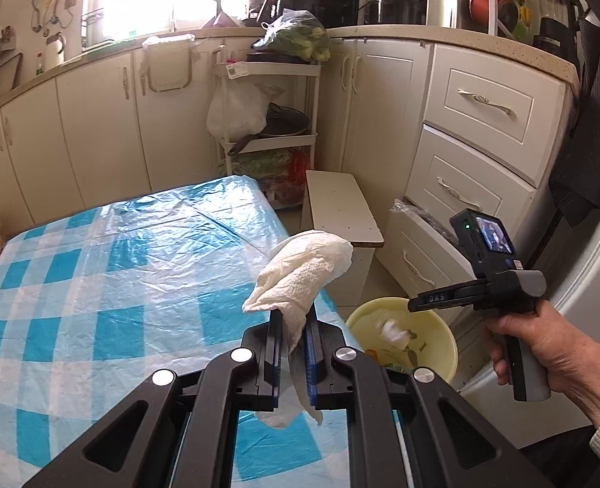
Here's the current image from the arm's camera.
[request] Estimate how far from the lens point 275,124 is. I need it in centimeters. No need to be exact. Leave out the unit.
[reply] 89
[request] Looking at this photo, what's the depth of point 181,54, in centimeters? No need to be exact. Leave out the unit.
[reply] 62
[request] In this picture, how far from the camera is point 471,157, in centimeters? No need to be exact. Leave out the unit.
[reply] 44
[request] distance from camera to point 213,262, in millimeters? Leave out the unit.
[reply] 258
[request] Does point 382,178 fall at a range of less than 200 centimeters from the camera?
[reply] yes
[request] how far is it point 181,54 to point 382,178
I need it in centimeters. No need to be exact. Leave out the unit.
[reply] 80
